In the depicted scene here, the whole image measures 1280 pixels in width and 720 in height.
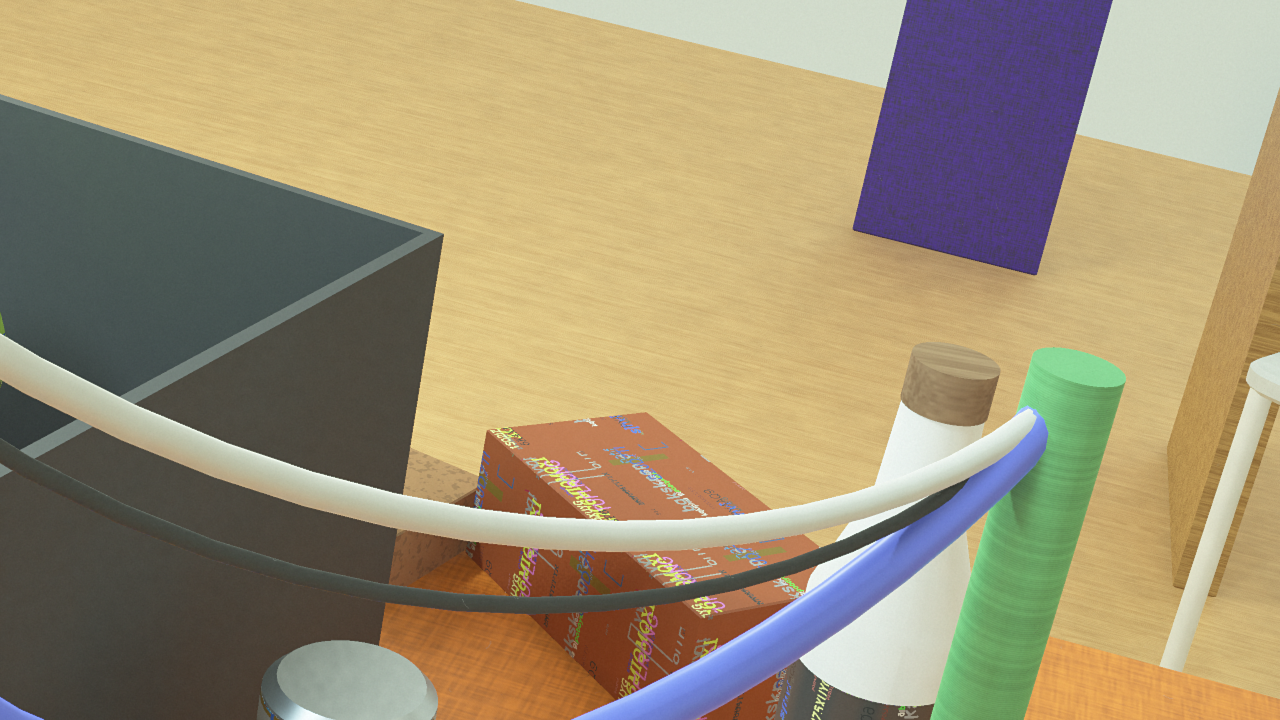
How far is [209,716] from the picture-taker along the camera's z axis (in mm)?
676

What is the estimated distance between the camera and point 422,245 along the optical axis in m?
0.723

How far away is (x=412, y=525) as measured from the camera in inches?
14.66

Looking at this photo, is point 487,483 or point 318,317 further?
point 487,483

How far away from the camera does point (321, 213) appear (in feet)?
2.454

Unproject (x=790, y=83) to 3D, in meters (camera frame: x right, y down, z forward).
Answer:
(0.375, -0.690, 5.149)

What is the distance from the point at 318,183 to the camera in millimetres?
3799

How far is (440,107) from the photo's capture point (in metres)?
4.392

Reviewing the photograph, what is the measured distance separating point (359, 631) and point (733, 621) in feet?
0.520

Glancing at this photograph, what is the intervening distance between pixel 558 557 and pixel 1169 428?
8.875ft

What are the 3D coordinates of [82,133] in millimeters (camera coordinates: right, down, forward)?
(-209, -85, 775)

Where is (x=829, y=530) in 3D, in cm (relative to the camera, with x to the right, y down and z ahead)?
(26.3, 23.6, 286.2)

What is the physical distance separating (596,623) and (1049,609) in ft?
1.459

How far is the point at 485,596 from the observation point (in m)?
0.392

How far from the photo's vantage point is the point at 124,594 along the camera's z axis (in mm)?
595

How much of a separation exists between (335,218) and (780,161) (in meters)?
3.790

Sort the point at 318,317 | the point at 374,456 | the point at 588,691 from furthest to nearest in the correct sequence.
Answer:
the point at 588,691 > the point at 374,456 > the point at 318,317

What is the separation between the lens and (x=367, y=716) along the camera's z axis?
23.72 inches

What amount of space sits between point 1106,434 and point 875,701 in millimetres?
267

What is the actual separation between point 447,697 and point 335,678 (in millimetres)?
253

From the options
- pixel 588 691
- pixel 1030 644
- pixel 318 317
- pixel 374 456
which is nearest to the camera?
pixel 1030 644

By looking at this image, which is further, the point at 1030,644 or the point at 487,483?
the point at 487,483
